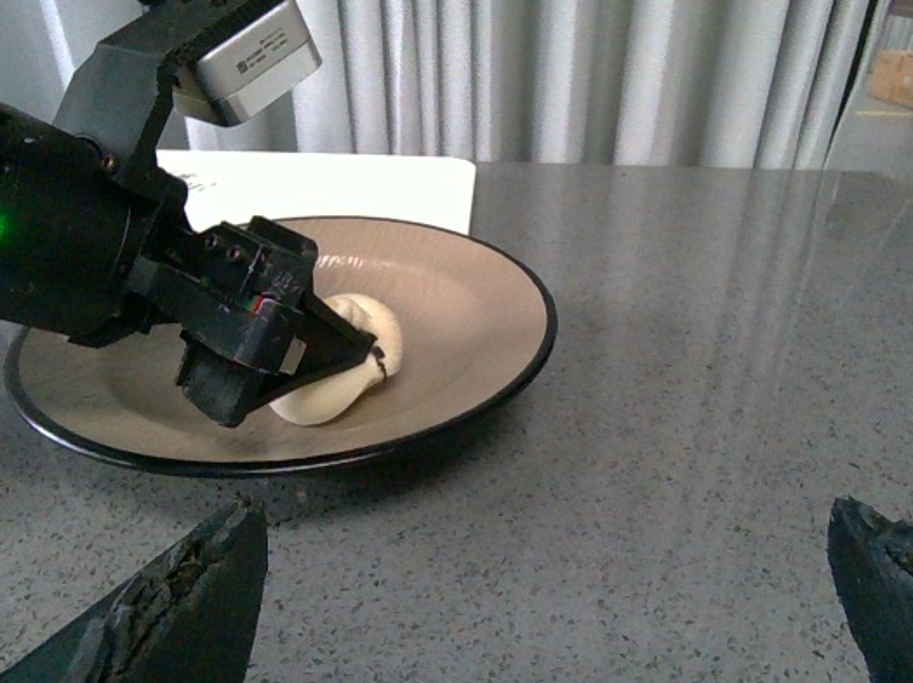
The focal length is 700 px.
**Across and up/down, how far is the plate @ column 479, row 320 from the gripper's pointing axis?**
left by 0.8 cm and down by 7.6 cm

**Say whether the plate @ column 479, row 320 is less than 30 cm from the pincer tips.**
yes

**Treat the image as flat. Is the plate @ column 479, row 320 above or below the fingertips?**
above

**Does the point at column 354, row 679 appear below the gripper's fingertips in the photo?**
yes

